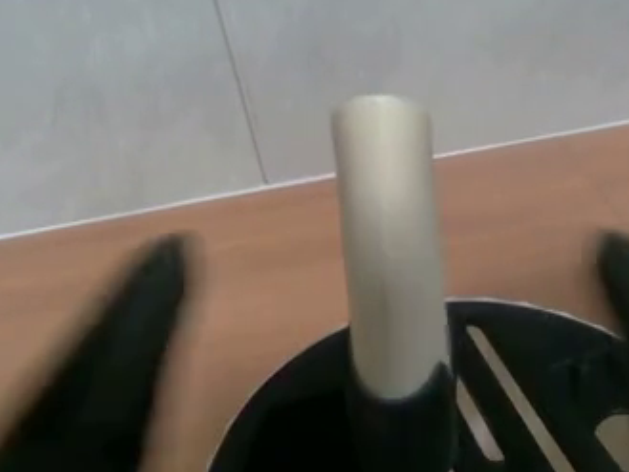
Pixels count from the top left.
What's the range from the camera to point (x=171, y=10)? 604 millimeters
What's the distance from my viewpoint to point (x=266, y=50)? 633 millimeters
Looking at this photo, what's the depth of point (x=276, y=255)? 590 millimeters
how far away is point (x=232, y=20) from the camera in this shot 614 millimeters
